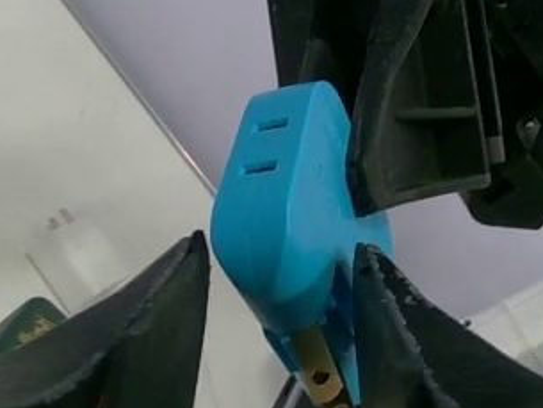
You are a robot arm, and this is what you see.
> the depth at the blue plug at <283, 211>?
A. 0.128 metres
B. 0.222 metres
A. 0.128 metres
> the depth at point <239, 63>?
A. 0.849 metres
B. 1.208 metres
A. 0.849 metres
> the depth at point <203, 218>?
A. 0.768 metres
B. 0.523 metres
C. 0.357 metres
A. 0.768 metres
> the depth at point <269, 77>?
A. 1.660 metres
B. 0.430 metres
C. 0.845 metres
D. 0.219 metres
C. 0.845 metres
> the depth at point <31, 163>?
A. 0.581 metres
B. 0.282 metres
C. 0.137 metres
A. 0.581 metres
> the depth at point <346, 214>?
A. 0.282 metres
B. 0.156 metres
B. 0.156 metres
